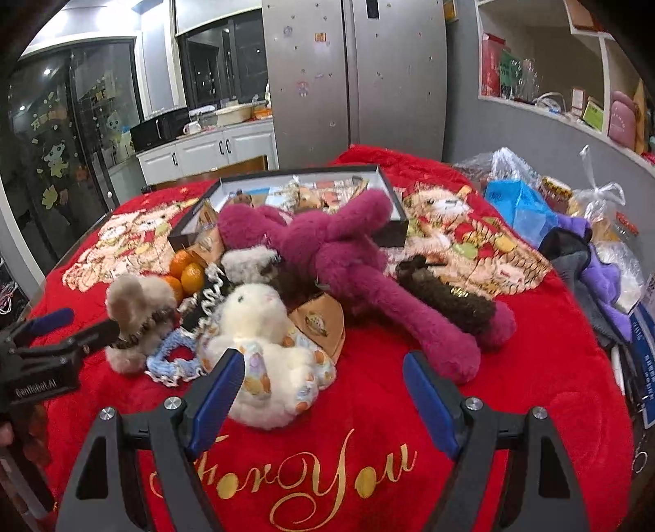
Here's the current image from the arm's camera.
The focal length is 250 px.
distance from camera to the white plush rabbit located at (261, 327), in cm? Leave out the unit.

16.0

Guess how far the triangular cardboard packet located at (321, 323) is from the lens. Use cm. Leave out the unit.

18.2

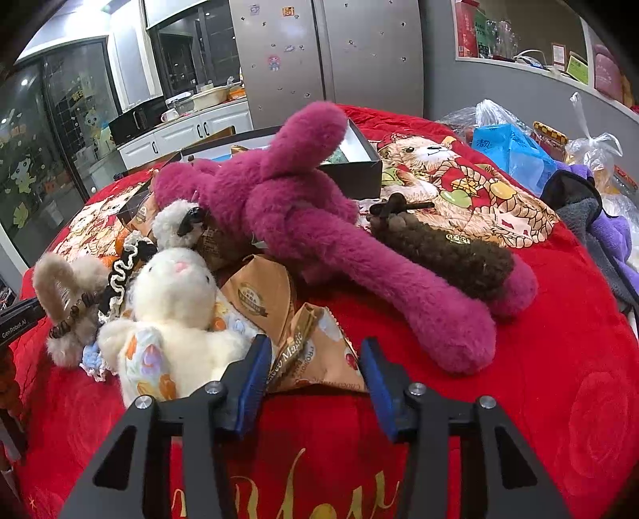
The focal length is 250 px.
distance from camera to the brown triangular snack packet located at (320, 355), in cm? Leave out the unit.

10.1

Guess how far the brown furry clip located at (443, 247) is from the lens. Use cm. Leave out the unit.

11.3

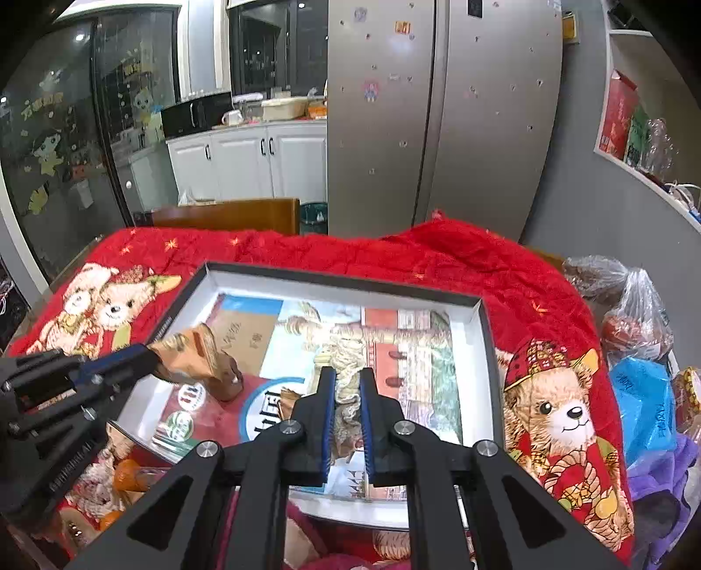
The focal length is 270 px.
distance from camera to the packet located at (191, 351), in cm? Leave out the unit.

16.2

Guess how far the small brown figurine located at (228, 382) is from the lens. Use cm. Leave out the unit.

19.2

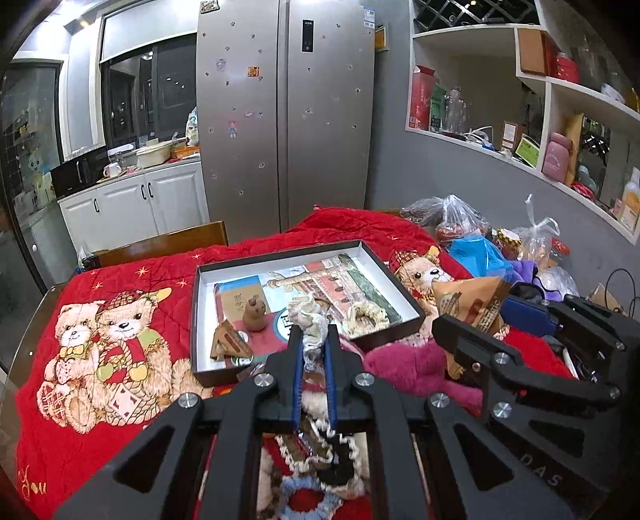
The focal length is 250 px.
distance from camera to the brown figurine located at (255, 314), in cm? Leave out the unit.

31.1

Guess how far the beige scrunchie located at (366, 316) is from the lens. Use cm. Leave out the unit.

35.4

